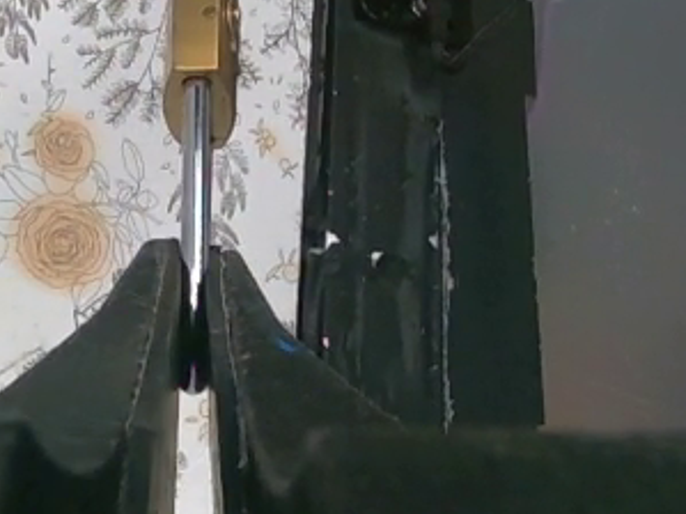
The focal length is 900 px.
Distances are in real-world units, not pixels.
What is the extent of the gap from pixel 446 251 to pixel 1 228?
8.43 inches

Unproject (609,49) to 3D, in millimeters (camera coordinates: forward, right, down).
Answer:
(560, 159, -126)

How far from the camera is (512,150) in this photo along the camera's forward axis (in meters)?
0.495

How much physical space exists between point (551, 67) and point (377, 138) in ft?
0.446

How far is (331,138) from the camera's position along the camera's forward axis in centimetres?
44.2

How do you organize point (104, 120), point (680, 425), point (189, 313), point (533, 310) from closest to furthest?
point (189, 313)
point (104, 120)
point (533, 310)
point (680, 425)

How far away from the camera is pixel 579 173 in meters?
0.518

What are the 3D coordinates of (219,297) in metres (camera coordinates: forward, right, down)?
(0.116, -0.016, 0.005)

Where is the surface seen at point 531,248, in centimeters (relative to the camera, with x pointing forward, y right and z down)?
(48.2, 9.4, -0.5)

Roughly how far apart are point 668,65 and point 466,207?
203mm

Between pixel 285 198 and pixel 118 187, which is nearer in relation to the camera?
pixel 118 187

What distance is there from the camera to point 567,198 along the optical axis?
50.7 centimetres

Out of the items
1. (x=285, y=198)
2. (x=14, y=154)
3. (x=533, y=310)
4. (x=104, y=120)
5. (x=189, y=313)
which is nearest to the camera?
(x=189, y=313)

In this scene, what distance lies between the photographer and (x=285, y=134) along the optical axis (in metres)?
0.428

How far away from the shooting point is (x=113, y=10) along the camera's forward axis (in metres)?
0.399

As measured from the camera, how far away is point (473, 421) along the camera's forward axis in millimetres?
435

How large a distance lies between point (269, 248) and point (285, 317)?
0.103ft

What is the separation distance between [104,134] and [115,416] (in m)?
0.321

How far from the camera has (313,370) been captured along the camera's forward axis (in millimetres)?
94

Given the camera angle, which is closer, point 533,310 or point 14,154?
point 14,154

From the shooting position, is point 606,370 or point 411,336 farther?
point 606,370

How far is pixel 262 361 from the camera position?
9.6 cm

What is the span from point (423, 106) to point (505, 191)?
0.061 metres
